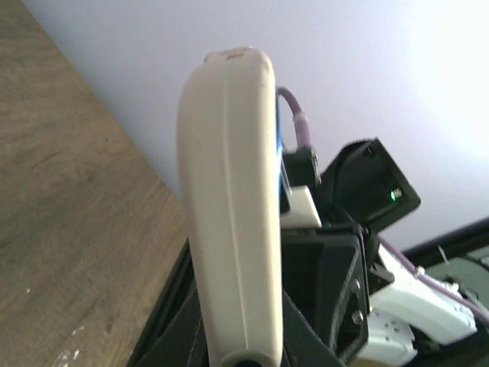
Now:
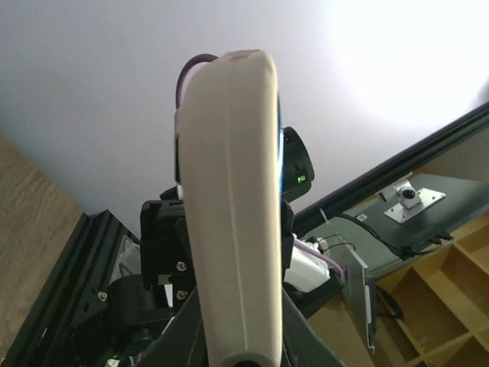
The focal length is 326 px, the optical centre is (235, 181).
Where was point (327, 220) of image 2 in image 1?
[447, 260]
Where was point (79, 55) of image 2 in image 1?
hidden
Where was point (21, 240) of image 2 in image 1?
[147, 244]
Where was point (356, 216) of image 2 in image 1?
[481, 259]
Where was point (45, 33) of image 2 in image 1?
[182, 58]
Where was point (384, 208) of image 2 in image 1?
out of view
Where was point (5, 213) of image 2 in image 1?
[136, 218]
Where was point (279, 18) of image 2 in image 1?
[412, 40]
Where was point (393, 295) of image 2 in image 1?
out of view
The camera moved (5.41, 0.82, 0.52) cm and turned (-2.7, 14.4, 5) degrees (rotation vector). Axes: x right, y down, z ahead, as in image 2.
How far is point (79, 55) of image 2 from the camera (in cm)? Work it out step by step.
Same point in image 1: hidden, so can't triangulate
Depth ≈ 56.6 cm
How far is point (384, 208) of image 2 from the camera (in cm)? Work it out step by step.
Same point in image 1: out of view, so can't triangulate
Depth ≈ 82.0 cm
